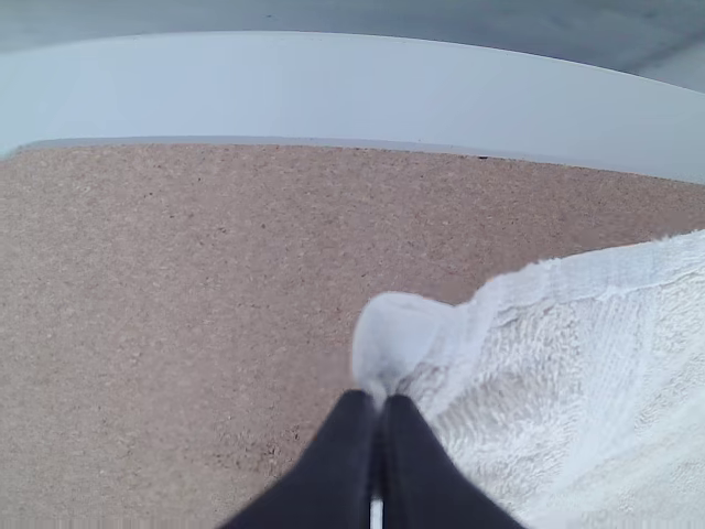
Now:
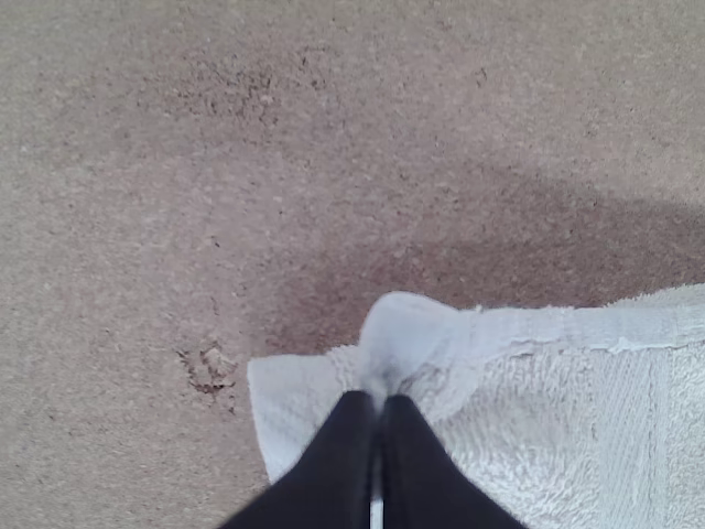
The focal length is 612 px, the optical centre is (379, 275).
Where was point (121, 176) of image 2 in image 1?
[180, 503]
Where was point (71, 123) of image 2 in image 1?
[137, 464]
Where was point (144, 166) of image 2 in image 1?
[195, 499]
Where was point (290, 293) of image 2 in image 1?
out of view
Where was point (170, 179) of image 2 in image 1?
[213, 507]
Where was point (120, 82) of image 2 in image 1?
[169, 441]
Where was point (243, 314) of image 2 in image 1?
out of view
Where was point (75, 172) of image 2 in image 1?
[147, 496]
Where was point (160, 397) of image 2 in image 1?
out of view
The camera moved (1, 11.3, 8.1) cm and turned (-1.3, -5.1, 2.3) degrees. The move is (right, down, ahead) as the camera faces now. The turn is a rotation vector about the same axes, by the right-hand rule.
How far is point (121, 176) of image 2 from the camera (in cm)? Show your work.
Match in image 1: (180, 503)
Lens distortion: too large to triangulate
Depth ≈ 14.0 cm
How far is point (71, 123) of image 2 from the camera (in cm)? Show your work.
Match in image 1: (137, 464)
Lens distortion: too large to triangulate
Depth ≈ 13.8 cm
